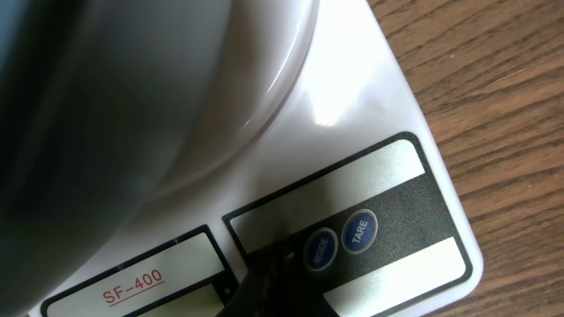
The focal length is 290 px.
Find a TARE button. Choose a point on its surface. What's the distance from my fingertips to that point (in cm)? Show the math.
Where the fingertips would meet: at (279, 260), depth ≈ 9.5 cm
TARE button: at (361, 224), depth ≈ 9.4 cm
Forward = object depth − fingertip depth = 9.4 − 9.5 = -0.1 cm
Right of the fingertips ≈ 2.7 cm
Down from the fingertips ≈ -1.2 cm
Distance = √(forward² + right² + down²) = √((-0.1)² + 2.7² + (-1.2)²) = 3.0 cm
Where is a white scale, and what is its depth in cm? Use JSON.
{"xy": [320, 163], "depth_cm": 9.2}
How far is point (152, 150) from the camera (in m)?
0.089
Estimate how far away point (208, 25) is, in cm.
8.9
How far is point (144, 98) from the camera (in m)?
0.086
